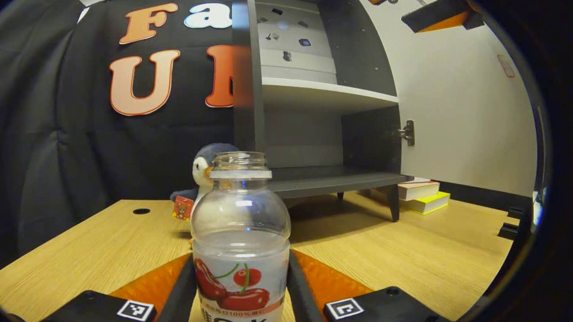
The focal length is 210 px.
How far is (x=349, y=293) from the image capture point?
88 millimetres

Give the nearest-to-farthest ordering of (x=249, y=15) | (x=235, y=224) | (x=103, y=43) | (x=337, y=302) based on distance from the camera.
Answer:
1. (x=337, y=302)
2. (x=235, y=224)
3. (x=249, y=15)
4. (x=103, y=43)

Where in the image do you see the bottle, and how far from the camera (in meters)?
(241, 263), 0.095 meters

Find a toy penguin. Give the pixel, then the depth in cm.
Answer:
(203, 168), 34.6 cm

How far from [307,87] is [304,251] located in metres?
0.339

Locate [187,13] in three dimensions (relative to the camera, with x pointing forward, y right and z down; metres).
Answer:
(0.631, -0.393, -0.784)

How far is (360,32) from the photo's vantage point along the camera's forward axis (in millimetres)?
493

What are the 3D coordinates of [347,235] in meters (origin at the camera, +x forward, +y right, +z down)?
(0.423, 0.146, 0.186)

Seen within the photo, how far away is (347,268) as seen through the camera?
295 mm

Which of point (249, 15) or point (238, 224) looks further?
point (249, 15)

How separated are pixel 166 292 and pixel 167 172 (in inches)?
28.02

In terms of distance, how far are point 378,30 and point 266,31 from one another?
387 mm

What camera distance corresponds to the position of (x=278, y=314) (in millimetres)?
111

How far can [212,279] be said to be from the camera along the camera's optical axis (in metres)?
0.095

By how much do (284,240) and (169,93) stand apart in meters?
0.766

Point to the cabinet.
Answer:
[304,77]

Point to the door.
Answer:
[464, 109]

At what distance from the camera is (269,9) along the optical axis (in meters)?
0.586

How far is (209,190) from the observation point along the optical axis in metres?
0.359

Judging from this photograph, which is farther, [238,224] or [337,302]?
[238,224]

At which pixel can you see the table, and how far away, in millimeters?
(99, 250), 241 millimeters

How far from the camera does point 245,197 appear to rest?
114 millimetres
